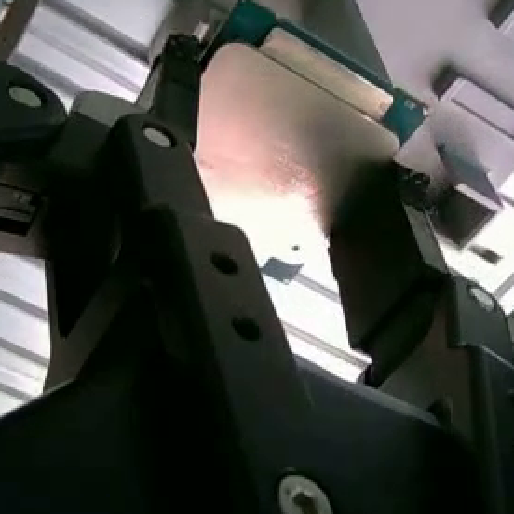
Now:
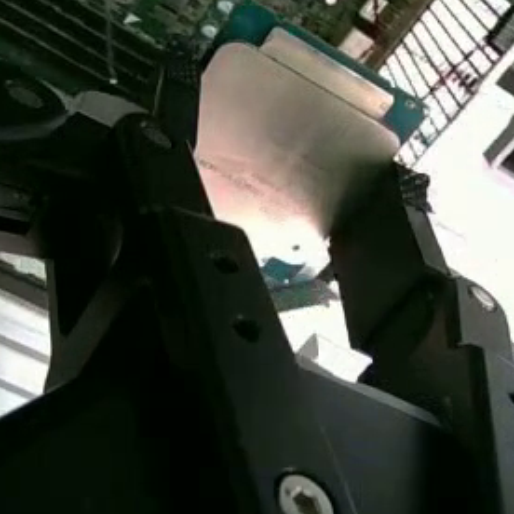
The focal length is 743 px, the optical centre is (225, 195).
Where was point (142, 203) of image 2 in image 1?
on the gripper
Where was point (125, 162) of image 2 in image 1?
on the gripper
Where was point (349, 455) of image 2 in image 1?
on the gripper
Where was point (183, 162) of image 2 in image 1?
on the gripper
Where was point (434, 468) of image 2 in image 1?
on the gripper
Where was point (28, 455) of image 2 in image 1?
on the gripper
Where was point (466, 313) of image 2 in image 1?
on the gripper
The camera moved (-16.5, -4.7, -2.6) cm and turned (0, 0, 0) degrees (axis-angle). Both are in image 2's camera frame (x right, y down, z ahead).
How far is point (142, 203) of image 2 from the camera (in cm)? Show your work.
In image 1: it moves with the camera, so can't triangulate
Depth ≈ 9.3 cm
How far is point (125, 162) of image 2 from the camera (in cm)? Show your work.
In image 1: it moves with the camera, so can't triangulate
Depth ≈ 10.1 cm
